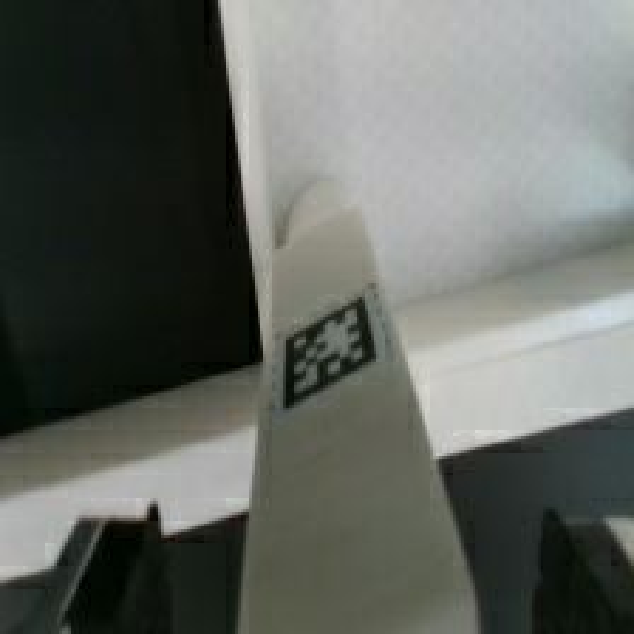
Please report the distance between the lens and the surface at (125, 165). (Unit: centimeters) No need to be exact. ~17 centimeters.
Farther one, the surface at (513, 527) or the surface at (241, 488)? The surface at (513, 527).
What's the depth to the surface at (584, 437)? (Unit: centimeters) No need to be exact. ~21 centimeters.
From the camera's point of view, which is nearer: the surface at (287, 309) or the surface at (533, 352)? The surface at (287, 309).
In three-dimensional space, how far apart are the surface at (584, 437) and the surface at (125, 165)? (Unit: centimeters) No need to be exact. ~21 centimeters.
